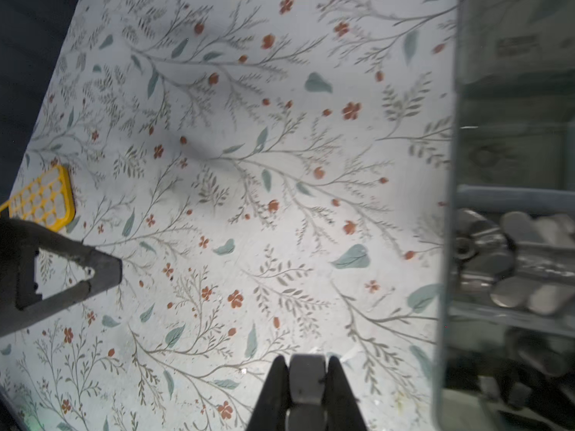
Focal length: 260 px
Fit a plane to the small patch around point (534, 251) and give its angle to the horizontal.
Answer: Approximately 14°
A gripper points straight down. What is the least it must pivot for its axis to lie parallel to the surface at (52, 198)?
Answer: Approximately 86°
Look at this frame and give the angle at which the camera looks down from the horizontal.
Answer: Approximately 64°
